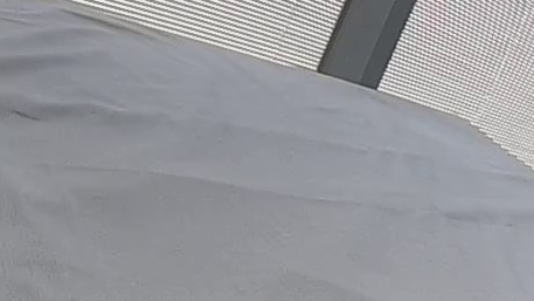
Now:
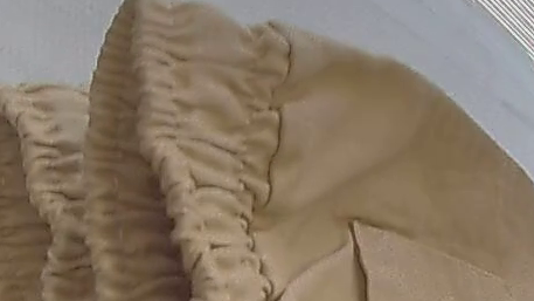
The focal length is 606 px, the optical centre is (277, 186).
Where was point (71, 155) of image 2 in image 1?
out of view
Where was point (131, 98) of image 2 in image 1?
out of view
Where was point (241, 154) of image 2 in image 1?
out of view
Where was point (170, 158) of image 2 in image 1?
out of view
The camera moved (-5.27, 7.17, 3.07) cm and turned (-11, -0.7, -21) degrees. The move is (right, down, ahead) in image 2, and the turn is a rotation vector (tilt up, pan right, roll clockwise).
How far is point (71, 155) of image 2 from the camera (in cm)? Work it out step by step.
In image 1: out of view, so can't triangulate
Depth ~ 10.9 cm
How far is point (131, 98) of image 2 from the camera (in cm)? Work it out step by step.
In image 1: out of view, so can't triangulate
Depth ~ 9.9 cm
